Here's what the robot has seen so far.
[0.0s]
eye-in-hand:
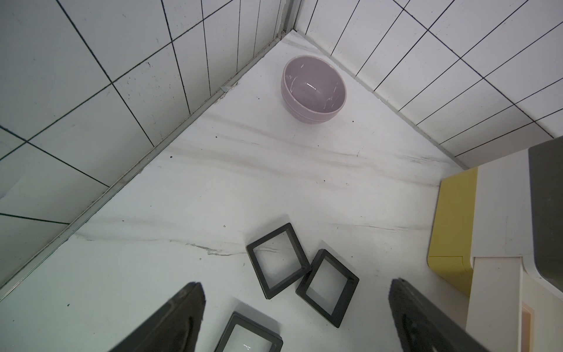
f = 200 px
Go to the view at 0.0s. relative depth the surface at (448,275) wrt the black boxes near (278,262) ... 0.054 meters
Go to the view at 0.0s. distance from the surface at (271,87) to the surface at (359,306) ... 0.377 meters
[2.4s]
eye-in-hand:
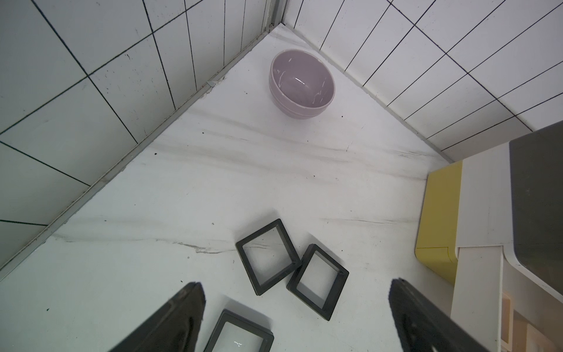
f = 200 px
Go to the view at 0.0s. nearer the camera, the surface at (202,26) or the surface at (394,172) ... the surface at (202,26)
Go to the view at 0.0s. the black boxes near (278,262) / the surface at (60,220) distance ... 0.275 meters
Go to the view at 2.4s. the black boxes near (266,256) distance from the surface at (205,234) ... 0.088 meters
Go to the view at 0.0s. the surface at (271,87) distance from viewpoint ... 0.374 meters
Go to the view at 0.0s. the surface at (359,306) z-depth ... 0.299 meters
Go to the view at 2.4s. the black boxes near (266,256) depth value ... 0.281 meters
